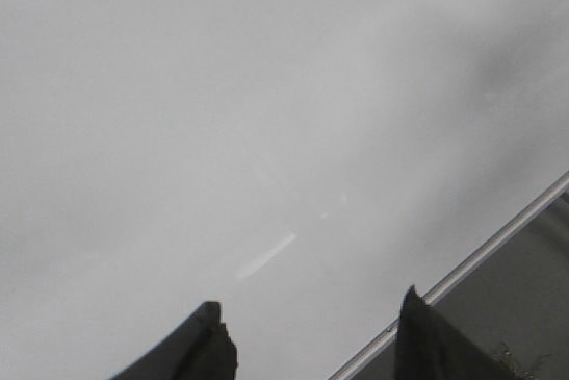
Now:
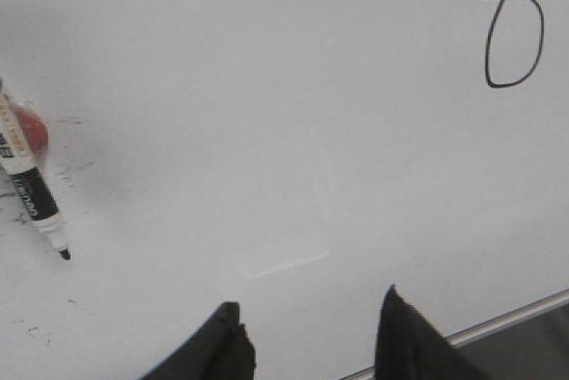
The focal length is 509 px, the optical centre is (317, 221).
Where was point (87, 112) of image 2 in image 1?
out of view
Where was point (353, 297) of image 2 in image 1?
[321, 289]
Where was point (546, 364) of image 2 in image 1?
[542, 264]
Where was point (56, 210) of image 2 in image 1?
out of view
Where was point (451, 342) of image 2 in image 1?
[434, 293]
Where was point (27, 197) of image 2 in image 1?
out of view
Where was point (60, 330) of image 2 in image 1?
out of view
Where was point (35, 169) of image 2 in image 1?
out of view
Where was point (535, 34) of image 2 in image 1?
out of view
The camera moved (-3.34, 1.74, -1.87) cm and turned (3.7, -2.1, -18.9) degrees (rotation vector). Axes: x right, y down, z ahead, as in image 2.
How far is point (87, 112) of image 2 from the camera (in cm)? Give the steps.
Same point in image 1: out of view, so can't triangulate
Estimated depth ≈ 28.6 cm
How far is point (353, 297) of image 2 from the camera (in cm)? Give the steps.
Same point in image 1: (321, 289)
Lens distortion: small
With the camera's turn undone = (321, 289) rotated by (-3.7, 2.1, 18.9) degrees = (312, 323)
Disparity in x = 312 - 353 = -41 px
Pixels from centre = 312 - 317 = -5 px
Depth = (focal length · move right - pixels from centre · move ahead) / disparity = (509 · (-3.34) - (-5) · (-1.87)) / (-41) = (-1700.06 - 9.35) / (-41) = -1709.41 / (-41) = 41.7 cm
